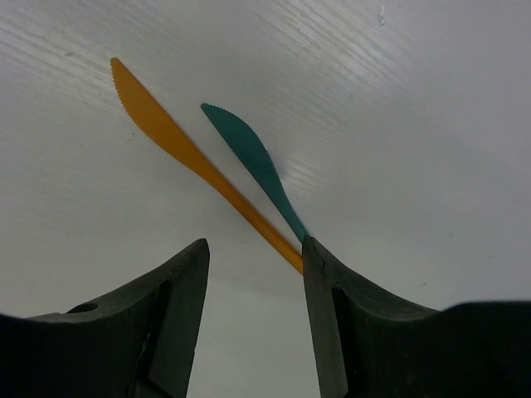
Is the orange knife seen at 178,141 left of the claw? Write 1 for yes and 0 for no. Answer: 1
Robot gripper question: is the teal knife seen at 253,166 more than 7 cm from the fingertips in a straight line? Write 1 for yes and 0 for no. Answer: 0
